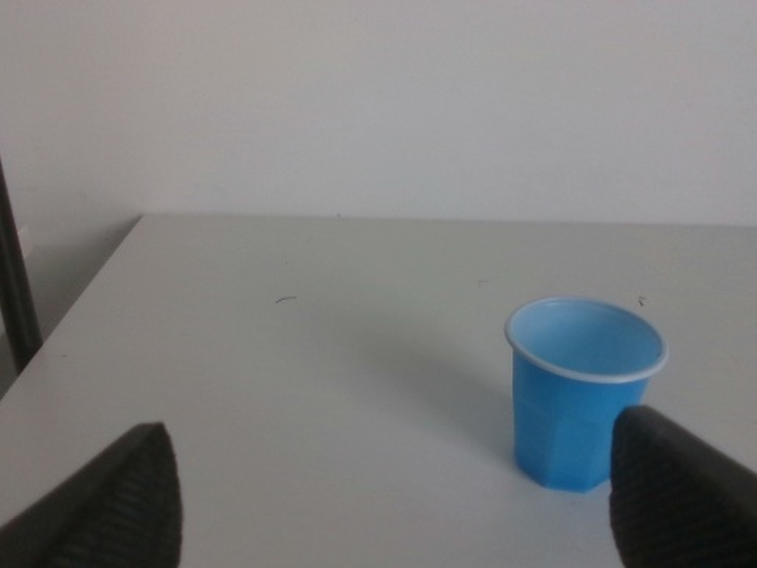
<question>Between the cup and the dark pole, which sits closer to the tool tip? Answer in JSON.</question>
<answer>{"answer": "cup"}</answer>
